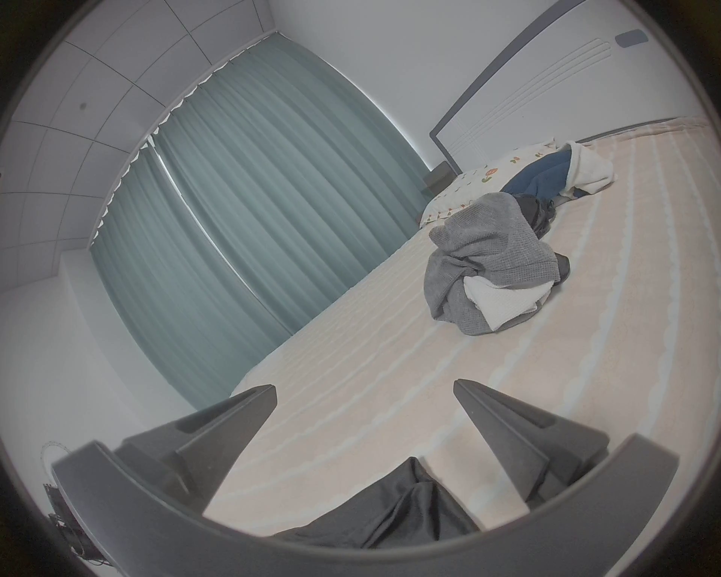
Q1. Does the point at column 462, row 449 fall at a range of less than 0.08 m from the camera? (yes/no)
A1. No

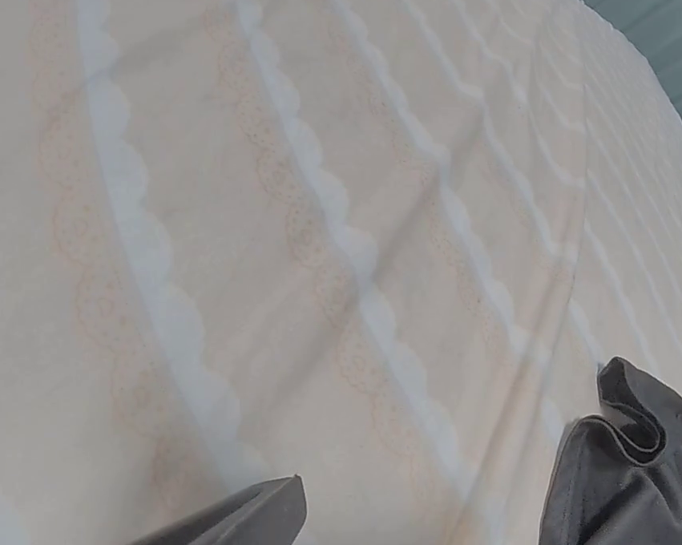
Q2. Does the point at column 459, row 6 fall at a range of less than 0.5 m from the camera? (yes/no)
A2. Yes

